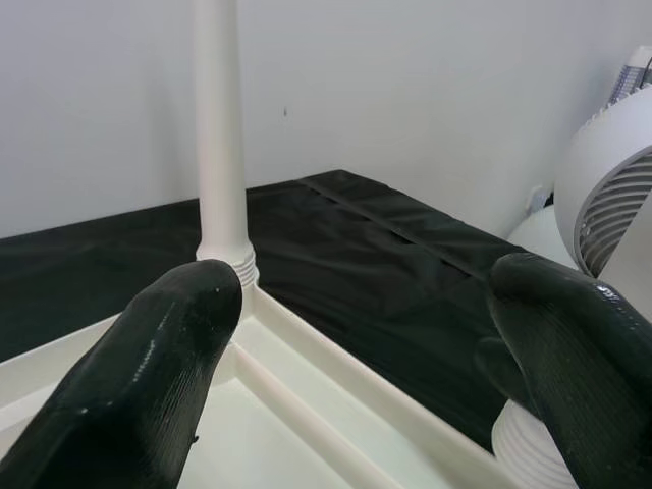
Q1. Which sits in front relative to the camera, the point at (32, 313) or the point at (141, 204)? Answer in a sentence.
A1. In this photo, of the point at (32, 313) and the point at (141, 204), the one closer to the camera is the point at (32, 313).

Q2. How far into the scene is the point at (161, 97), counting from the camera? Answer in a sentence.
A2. The point at (161, 97) sits 42.8 centimeters from the camera.

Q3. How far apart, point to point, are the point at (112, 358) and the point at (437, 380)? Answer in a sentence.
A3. The segment joining the point at (112, 358) and the point at (437, 380) has a length of 31.0 centimeters.

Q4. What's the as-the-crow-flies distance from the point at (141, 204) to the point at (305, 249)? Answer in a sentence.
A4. The straight-line distance between the point at (141, 204) and the point at (305, 249) is 19.1 centimeters.

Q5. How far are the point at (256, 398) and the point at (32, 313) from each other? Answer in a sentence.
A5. In the real scene, the point at (256, 398) and the point at (32, 313) are separated by 20.7 centimeters, point to point.

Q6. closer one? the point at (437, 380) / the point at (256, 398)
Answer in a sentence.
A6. Of the point at (437, 380) and the point at (256, 398), the lower depth value goes to the point at (256, 398).

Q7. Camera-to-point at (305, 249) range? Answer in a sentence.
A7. From the viewpoint of this photo, the point at (305, 249) is 49.0 centimeters away.

